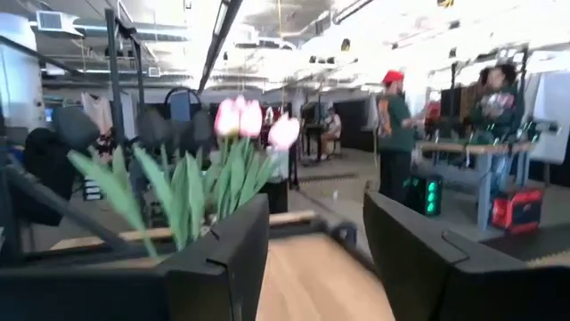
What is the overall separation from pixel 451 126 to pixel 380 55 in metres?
2.495

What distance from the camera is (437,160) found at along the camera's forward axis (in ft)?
11.507

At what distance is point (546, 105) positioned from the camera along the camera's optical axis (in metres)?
3.614

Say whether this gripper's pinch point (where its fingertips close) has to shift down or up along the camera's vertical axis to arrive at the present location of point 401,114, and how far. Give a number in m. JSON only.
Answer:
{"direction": "up", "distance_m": 0.534}

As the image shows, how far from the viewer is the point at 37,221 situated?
69.1 cm

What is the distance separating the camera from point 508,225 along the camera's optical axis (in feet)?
9.169

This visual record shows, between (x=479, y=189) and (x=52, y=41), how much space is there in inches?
257.68

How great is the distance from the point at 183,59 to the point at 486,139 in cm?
481.2

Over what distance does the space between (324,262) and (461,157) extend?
3.117 m

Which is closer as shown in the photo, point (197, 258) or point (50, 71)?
point (197, 258)

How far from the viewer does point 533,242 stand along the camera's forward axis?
8.307 feet

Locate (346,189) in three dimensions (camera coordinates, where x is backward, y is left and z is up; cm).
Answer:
(-445.1, -94.8, -45.0)

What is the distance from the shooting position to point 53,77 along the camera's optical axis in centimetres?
486.8

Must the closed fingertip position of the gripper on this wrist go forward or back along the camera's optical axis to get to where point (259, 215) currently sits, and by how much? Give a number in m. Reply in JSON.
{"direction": "back", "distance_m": 0.021}

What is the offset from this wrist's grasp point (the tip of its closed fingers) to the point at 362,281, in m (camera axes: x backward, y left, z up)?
(-0.462, -0.143, -0.221)

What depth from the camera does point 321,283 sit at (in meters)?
0.567

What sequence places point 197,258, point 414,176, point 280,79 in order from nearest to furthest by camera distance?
point 197,258 < point 414,176 < point 280,79

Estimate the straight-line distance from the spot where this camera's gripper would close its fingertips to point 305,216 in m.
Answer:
0.825

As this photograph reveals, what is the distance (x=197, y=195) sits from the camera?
363 mm

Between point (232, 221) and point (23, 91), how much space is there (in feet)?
19.746

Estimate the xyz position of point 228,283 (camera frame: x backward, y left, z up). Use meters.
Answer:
(-0.061, 0.012, -0.026)

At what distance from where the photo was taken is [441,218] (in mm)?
3237

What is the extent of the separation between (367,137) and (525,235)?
10.440ft

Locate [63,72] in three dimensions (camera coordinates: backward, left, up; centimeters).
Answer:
(-488.0, 374.8, 148.3)

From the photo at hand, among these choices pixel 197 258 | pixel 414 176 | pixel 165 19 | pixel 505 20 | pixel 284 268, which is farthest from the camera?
pixel 165 19

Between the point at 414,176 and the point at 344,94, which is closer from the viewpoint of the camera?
the point at 414,176

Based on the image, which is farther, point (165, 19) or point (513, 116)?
point (165, 19)
